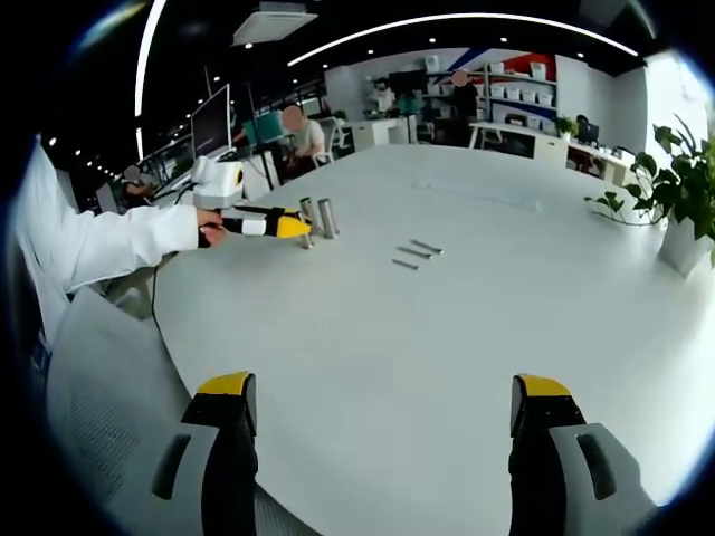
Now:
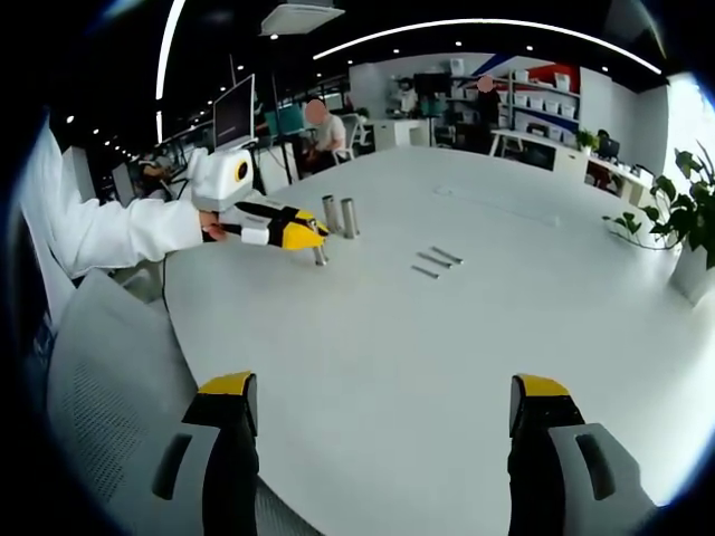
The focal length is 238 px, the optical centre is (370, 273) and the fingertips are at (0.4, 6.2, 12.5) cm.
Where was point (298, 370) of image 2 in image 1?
[290, 368]
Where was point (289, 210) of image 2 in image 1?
[277, 209]
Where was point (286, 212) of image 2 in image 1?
[275, 211]
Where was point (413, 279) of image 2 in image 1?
[397, 273]
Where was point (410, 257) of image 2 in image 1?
[391, 251]
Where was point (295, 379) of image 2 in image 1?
[287, 378]
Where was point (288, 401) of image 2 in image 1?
[282, 402]
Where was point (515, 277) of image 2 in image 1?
[499, 264]
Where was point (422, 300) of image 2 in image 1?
[408, 294]
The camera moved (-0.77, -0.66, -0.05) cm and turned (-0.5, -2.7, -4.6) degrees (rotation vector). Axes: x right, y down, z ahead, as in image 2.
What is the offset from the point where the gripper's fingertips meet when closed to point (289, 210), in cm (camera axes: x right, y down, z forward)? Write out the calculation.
Match in image 1: (277, 209)
Lens distortion: small
Corrected for the turn = (277, 209) rotated by (0.5, 2.7, 4.6) degrees = (295, 201)
Shift in y = 201 - 210 = -9 px, too small to triangulate
Depth ≈ 28.2 cm
Right of the camera ≈ -10.3 cm
Down from the camera ≈ -8.0 cm
Offset = (right, down, depth) - fingertips = (-10.3, -8.0, 28.2) - (0.4, 6.2, 12.5) = (-10.7, -14.2, 15.7) cm
Between the fingers? no
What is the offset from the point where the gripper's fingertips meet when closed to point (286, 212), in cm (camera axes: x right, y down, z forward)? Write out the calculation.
Match in image 1: (275, 211)
Lens distortion: small
Corrected for the turn = (275, 211) rotated by (0.5, 2.7, 4.6) degrees = (293, 203)
Shift in y = 203 - 212 = -9 px, too small to triangulate
Depth ≈ 27.6 cm
Right of the camera ≈ -10.5 cm
Down from the camera ≈ -7.6 cm
Offset = (right, down, depth) - fingertips = (-10.5, -7.6, 27.6) - (0.4, 6.2, 12.5) = (-10.9, -13.8, 15.1) cm
Between the fingers? no
